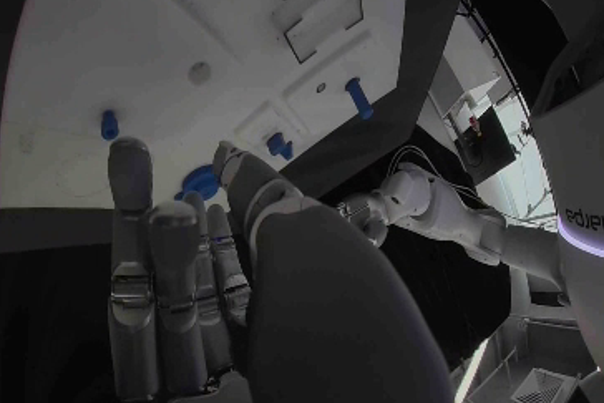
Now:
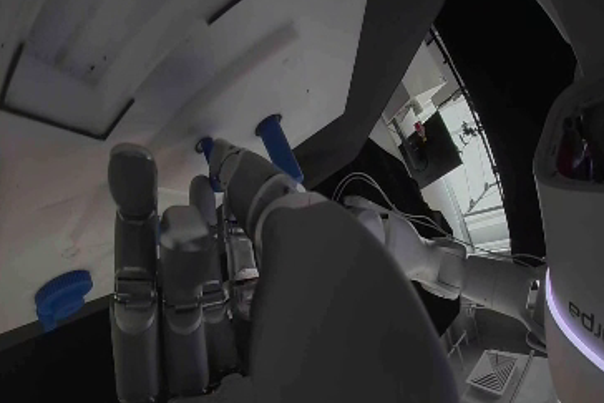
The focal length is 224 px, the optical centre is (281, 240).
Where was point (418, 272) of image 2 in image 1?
[461, 234]
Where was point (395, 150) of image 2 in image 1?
[450, 144]
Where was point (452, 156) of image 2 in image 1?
[507, 153]
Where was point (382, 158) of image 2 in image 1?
[435, 146]
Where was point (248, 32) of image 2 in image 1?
[351, 33]
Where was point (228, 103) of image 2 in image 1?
[336, 66]
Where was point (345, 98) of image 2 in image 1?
[397, 72]
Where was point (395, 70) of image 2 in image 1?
[432, 57]
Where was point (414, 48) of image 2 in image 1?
[443, 41]
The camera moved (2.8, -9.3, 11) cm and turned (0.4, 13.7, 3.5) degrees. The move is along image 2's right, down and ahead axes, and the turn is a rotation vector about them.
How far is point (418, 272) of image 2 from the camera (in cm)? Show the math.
Same point in image 1: (461, 234)
Lens distortion: too large to triangulate
Estimated depth ≈ 44.6 cm
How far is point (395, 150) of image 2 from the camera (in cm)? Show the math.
Same point in image 1: (450, 144)
Lens distortion: too large to triangulate
Estimated depth ≈ 140.2 cm
